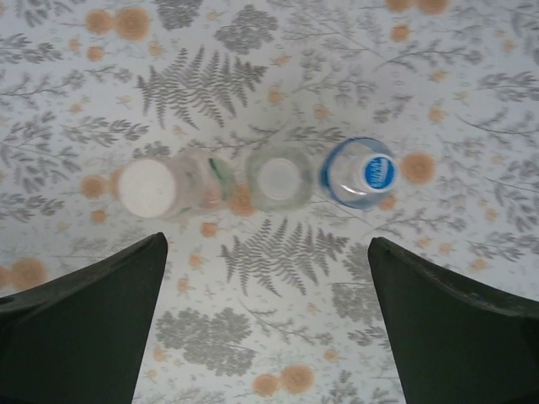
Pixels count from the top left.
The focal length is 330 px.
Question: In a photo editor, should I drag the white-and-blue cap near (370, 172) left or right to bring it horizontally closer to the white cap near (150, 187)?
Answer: Left

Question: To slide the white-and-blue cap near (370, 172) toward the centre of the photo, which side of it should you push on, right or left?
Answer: Right

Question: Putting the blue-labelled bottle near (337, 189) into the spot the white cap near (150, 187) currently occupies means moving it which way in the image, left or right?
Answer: Left

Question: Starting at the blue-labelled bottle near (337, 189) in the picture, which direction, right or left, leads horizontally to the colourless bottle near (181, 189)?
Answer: Left

